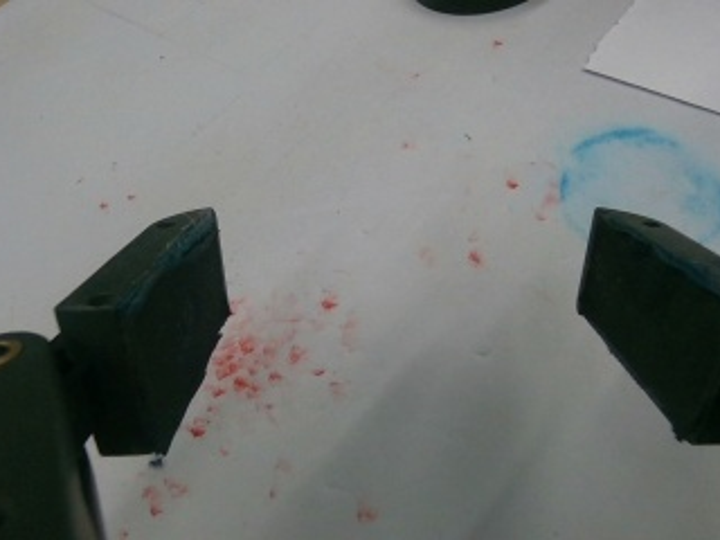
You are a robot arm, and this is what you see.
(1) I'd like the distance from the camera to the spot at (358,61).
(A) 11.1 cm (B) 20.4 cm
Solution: (B) 20.4 cm
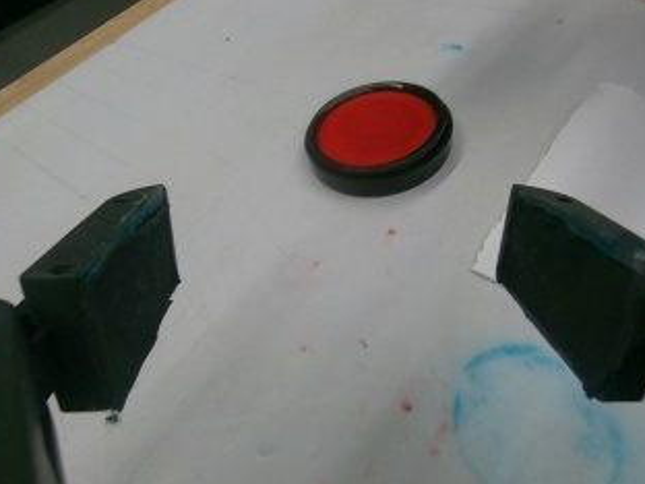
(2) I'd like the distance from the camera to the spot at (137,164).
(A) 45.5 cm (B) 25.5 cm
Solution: (B) 25.5 cm
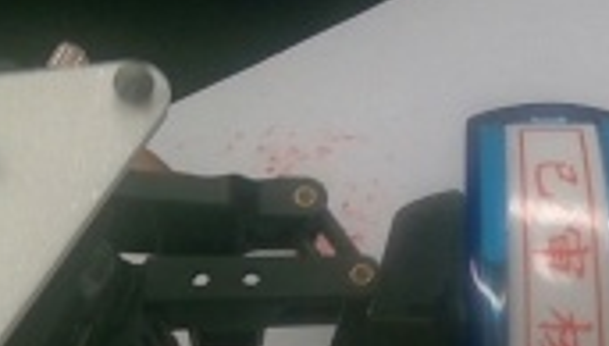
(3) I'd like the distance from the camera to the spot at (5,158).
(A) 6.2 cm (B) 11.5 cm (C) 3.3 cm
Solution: (B) 11.5 cm
